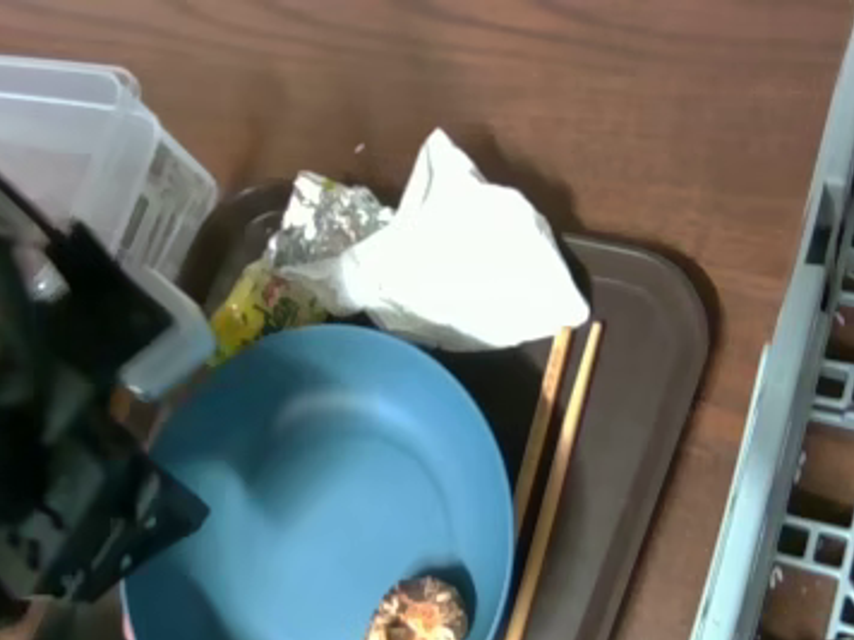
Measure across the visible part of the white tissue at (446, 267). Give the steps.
Actual span ~ 9.7 cm
Endpoints: (390, 224), (539, 337)
Span in the image = sqrt((539 - 390)**2 + (337 - 224)**2) = 187 px
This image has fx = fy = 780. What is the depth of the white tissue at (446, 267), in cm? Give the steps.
Depth = focal length * actual span / span in the image = 780 * 9.7 / 187 = 40.5 cm
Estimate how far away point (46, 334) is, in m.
0.292
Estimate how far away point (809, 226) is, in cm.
25.5
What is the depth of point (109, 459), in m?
0.298
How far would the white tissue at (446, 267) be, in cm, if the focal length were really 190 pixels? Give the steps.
Depth = focal length * actual span / span in the image = 190 * 9.7 / 187 = 9.9 cm
